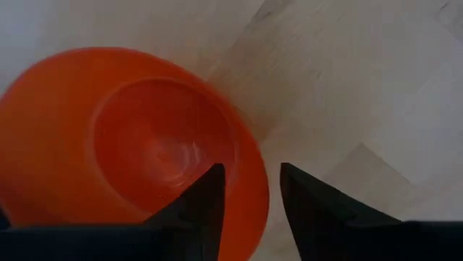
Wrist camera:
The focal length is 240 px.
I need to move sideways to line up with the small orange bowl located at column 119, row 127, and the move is 7 cm to the left.
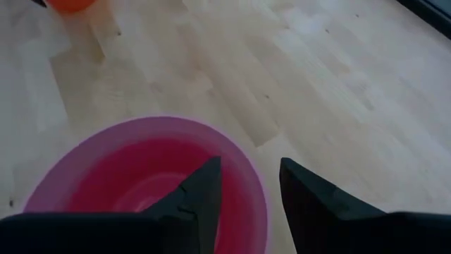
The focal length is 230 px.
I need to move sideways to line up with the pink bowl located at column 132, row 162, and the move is 9 cm to the left.
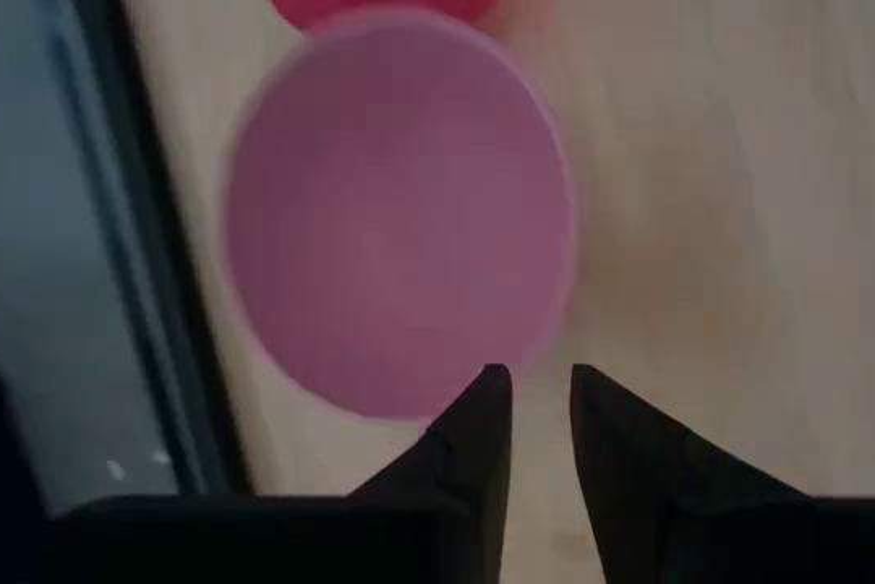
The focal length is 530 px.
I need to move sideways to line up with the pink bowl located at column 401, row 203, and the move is 6 cm to the left.
